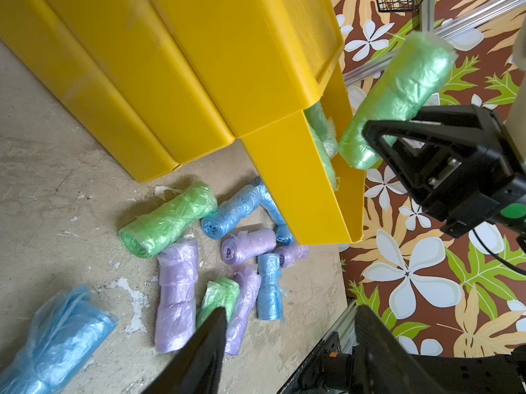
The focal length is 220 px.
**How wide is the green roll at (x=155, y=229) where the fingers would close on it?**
37 millimetres.

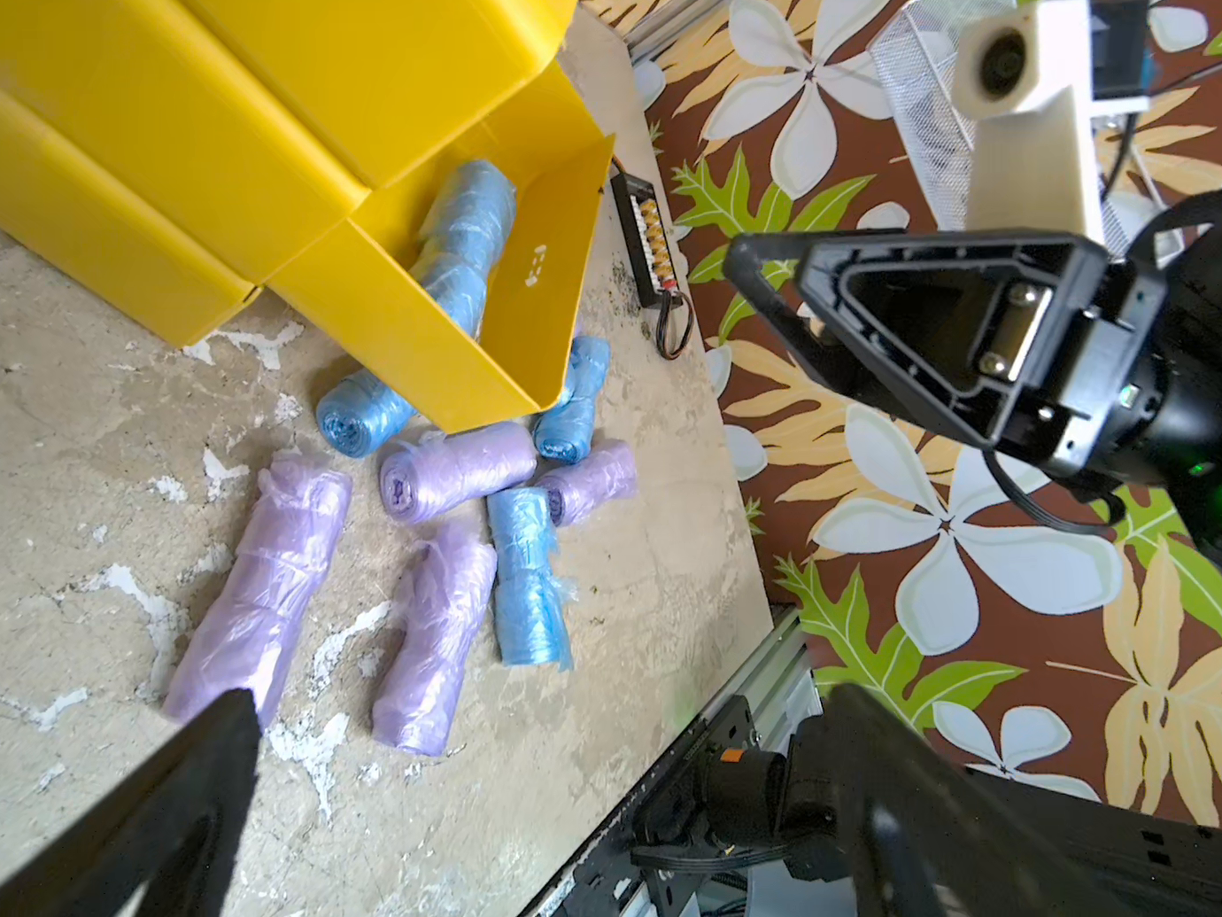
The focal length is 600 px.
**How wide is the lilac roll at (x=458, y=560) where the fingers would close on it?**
34 millimetres.

